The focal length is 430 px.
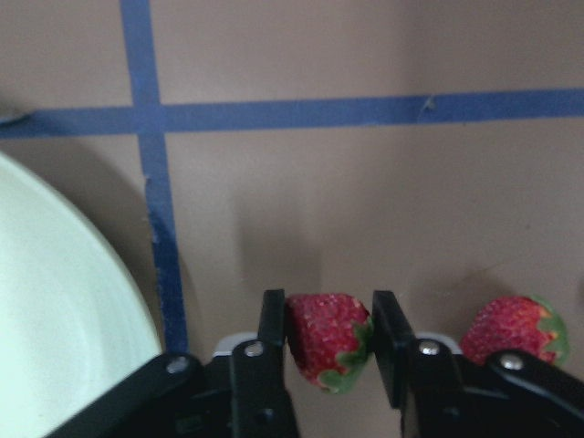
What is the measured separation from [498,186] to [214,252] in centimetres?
11.0

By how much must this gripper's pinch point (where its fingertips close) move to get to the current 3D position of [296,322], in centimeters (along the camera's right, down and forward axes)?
(-1.2, -0.4, -1.8)

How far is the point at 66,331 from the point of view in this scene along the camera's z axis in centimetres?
16.7

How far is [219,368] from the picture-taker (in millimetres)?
107

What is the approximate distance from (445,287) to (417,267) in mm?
15

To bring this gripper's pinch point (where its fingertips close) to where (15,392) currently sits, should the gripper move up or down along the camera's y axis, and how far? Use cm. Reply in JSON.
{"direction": "down", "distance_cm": 3.4}

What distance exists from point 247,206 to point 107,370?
0.087 metres

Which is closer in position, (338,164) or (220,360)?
(220,360)

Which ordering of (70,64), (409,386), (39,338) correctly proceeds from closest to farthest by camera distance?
(409,386) < (70,64) < (39,338)

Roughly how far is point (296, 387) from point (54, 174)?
0.418ft

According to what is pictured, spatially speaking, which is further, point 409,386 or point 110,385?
point 110,385

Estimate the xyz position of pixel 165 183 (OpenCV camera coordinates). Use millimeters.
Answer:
(-49, -12, 158)

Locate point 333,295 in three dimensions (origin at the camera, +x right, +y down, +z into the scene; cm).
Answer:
(1.2, 2.7, 14.7)

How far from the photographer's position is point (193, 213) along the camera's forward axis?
0.161 meters

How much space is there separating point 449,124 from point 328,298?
0.076m

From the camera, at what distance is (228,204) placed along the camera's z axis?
160 mm

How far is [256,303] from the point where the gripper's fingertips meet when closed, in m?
0.031

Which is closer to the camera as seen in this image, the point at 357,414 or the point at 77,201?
the point at 77,201

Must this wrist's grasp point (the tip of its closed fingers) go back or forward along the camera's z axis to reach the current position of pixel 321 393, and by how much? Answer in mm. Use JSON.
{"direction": "forward", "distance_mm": 23}

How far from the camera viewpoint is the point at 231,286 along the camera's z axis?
0.169 m

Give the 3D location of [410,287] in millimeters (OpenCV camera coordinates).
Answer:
(44, 28, 170)

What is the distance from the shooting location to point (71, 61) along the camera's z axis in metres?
0.146

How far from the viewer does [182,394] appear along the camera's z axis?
10.1cm

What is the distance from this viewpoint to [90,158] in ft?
0.508

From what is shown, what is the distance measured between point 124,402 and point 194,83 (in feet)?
0.340

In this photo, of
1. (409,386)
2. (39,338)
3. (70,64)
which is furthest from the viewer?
(39,338)

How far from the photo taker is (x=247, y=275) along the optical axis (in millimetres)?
168
